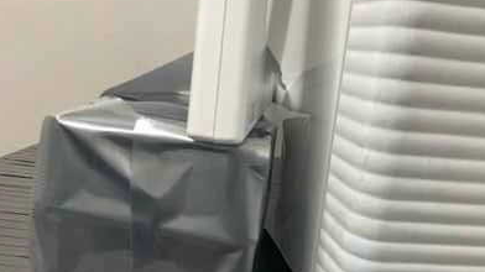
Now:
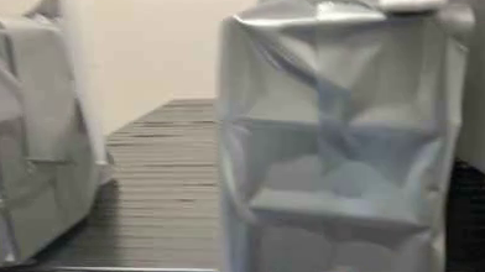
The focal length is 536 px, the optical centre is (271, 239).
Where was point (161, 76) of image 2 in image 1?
[52, 109]
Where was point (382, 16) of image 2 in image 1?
[192, 140]
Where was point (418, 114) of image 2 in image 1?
[222, 227]
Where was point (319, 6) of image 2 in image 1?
[139, 120]
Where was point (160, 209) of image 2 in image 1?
out of view
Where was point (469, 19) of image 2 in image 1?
[266, 154]
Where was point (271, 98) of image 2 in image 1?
[87, 193]
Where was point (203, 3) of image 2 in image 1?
[104, 47]
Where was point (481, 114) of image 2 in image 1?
[296, 224]
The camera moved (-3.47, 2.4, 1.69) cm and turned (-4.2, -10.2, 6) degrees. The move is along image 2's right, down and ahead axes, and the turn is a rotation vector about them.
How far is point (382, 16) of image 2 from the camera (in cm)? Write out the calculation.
Same point in image 1: (192, 140)
Lens distortion: small
Without the rotation = (192, 140) rotated by (4.2, 10.2, -6) degrees = (275, 104)
Parallax in x = 275 - 382 = -107 px
Pixels from centre = 275 - 271 = 4 px
Depth = (focal length × move right - pixels from centre × move ahead) / parallax = (536 × (-3.47) - 4 × 1.69) / (-107) = (-1859.92 - 6.76) / (-107) = -1866.68 / (-107) = 17.4 cm
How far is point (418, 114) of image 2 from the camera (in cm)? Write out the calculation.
Same point in image 1: (222, 227)
Lens distortion: small
Without the rotation = (222, 227) rotated by (4.2, 10.2, -6) degrees = (314, 188)
Parallax in x = 314 - 418 = -104 px
Pixels from centre = 314 - 271 = 43 px
Depth = (focal length × move right - pixels from centre × move ahead) / parallax = (536 × (-3.47) - 43 × 1.69) / (-104) = (-1859.92 - 72.67) / (-104) = -1932.59 / (-104) = 18.6 cm
